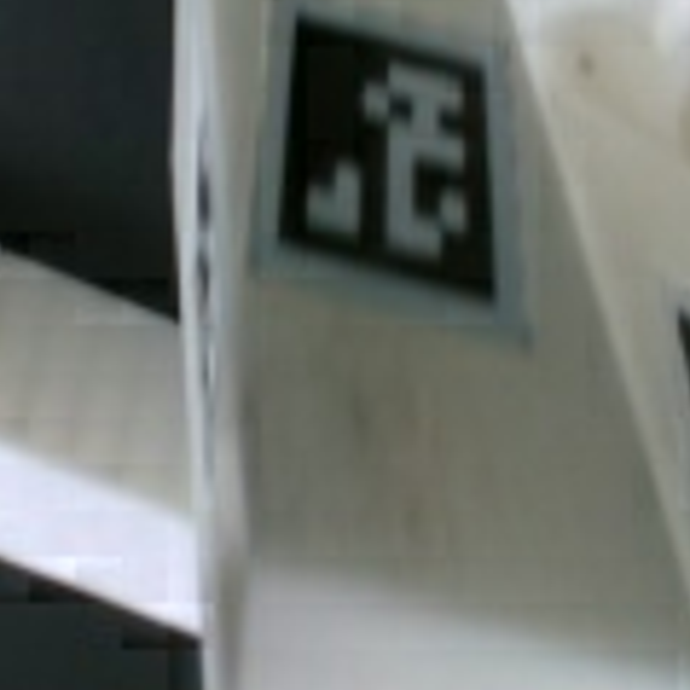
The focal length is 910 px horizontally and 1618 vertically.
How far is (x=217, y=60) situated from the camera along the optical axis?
0.316ft

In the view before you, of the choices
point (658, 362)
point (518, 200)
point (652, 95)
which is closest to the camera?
point (518, 200)

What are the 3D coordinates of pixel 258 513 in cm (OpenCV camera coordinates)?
(-0.7, 0.8, 7.6)

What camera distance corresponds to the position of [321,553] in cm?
7.6

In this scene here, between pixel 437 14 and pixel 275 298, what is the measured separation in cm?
3.4

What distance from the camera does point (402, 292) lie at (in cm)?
8.9

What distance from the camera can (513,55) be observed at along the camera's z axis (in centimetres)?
10.8

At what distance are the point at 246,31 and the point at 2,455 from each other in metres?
0.107

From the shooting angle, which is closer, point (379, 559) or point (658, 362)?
point (379, 559)

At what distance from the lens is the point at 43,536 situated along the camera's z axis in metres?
0.191

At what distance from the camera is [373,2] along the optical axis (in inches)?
4.16

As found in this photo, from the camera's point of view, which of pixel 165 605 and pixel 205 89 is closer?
pixel 205 89

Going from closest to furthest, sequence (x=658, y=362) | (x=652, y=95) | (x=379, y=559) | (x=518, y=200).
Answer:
(x=379, y=559) < (x=518, y=200) < (x=658, y=362) < (x=652, y=95)

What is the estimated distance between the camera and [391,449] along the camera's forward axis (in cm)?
8.1

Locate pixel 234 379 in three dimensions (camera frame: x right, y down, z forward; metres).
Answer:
(-0.010, 0.002, 0.081)

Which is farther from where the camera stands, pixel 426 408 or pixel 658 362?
pixel 658 362

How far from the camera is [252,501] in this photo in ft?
0.249

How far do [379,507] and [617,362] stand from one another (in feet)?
0.091

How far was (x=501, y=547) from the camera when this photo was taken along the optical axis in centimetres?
8.0

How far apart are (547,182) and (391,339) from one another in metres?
0.024

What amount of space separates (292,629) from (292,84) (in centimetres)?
3.5

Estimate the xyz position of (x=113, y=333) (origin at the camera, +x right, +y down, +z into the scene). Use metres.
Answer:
(-0.052, -0.001, 0.201)
